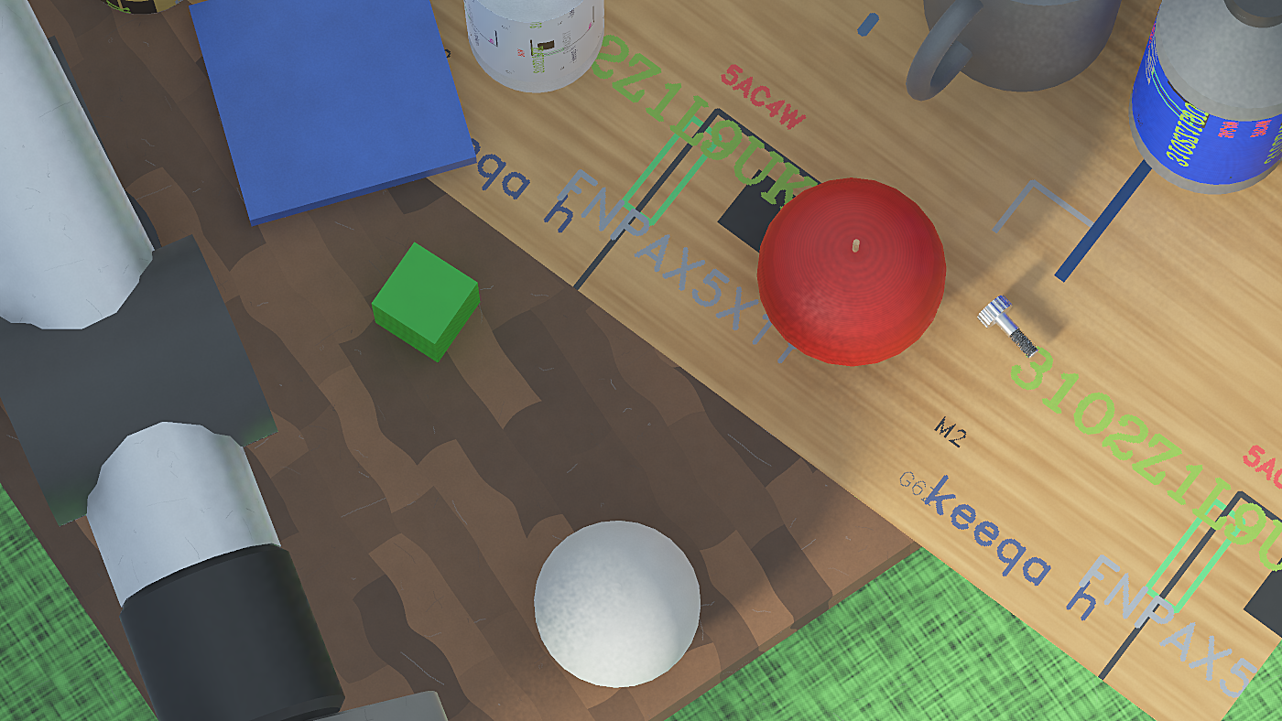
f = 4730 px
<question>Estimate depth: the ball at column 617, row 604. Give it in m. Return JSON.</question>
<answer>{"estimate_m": 1.86}</answer>
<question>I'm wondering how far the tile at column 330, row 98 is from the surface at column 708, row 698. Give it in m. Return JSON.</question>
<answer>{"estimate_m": 0.69}</answer>
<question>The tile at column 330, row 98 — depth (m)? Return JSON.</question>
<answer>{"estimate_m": 1.97}</answer>
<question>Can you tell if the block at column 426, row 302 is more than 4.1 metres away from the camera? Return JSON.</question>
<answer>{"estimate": false}</answer>
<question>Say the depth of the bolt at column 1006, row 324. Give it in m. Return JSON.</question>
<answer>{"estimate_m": 1.94}</answer>
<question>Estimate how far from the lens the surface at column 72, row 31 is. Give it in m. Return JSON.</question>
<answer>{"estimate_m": 1.99}</answer>
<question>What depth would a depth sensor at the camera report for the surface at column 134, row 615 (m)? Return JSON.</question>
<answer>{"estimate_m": 1.52}</answer>
